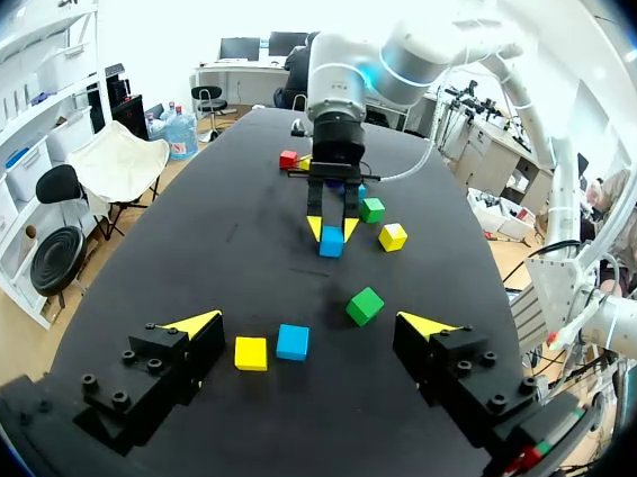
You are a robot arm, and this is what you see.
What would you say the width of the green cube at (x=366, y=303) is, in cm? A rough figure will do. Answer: Around 4 centimetres
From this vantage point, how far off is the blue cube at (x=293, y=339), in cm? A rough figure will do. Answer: Around 22 centimetres
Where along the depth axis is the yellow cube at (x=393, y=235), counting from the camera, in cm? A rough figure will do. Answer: Around 34 centimetres
